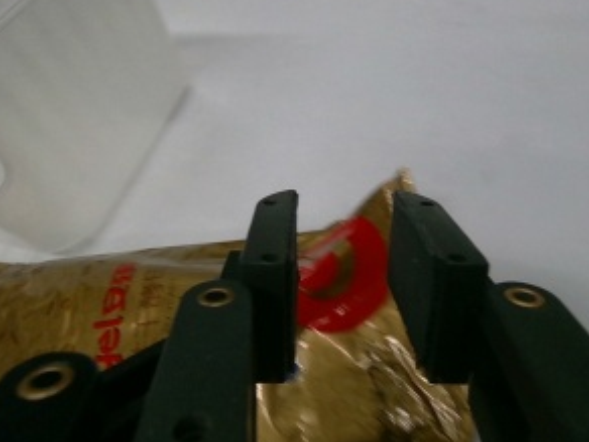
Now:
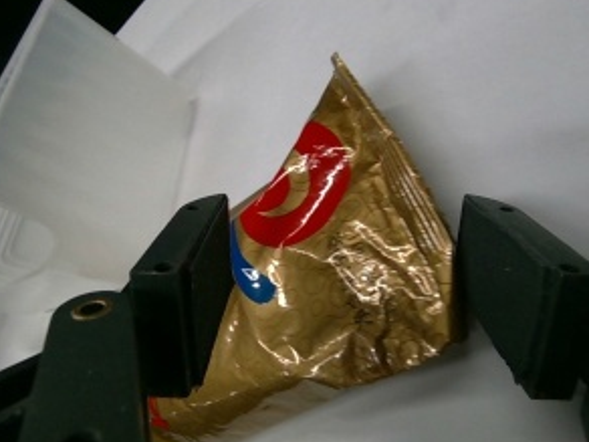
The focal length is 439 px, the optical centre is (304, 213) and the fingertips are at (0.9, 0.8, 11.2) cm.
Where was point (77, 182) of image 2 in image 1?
[51, 124]
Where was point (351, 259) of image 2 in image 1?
[384, 373]
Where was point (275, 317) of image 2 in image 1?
[293, 400]
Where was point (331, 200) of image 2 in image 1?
[369, 306]
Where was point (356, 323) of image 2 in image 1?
[380, 439]
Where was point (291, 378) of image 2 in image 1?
out of view
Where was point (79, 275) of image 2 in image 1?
out of view
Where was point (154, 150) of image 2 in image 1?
[134, 122]
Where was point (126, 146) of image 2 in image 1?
[113, 107]
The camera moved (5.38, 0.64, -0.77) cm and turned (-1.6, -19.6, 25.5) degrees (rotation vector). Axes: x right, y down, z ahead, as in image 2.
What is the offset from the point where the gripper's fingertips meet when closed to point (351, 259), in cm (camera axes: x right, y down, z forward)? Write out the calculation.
Match in image 1: (384, 373)
Lens distortion: small
Corrected for the turn = (384, 373) rotated by (1.6, 19.6, -25.5) degrees = (623, 290)
Disparity in x = 623 - 351 = 272 px
Pixels from centre = 623 - 304 = 319 px
Depth = (focal length * move right - pixels from centre * move ahead) / disparity = (439 * 5.38 - 319 * (-0.77)) / 272 = (2361.82 - (-245.63)) / 272 = 2607.45 / 272 = 9.6 cm
Right of the camera = (x - centre x) * depth / focal length = (351 - 304) * 9.6 / 439 = 1.0 cm
Down from the camera = (y - centre y) * depth / focal length = (259 - 213) * 9.6 / 439 = 1.0 cm
From the fingertips = (right, down, depth) - fingertips = (1.0, 1.0, 9.6) - (0.9, 0.8, 11.2) = (0.1, 0.2, -1.6) cm
Is that point where the fingertips would close? yes
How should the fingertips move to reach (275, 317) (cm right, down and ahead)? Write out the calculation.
Match in image 1: (293, 400)
Lens distortion: small
Corrected for the turn = (293, 400) rotated by (1.6, 19.6, -25.5) degrees = (530, 352)
Disparity in x = 530 - 275 = 255 px
Pixels from centre = 530 - 304 = 226 px
Depth = (focal length * move right - pixels from centre * move ahead) / disparity = (439 * 5.38 - 226 * (-0.77)) / 255 = (2361.82 - (-174.02)) / 255 = 2535.84 / 255 = 9.9 cm
Right of the camera = (x - centre x) * depth / focal length = (275 - 304) * 9.9 / 439 = -0.7 cm
Down from the camera = (y - centre y) * depth / focal length = (317 - 213) * 9.9 / 439 = 2.3 cm
From the fingertips = (right, down, depth) - fingertips = (-0.7, 2.3, 9.9) - (0.9, 0.8, 11.2) = (-1.6, 1.5, -1.3) cm
Is that point where the fingertips would close? maybe
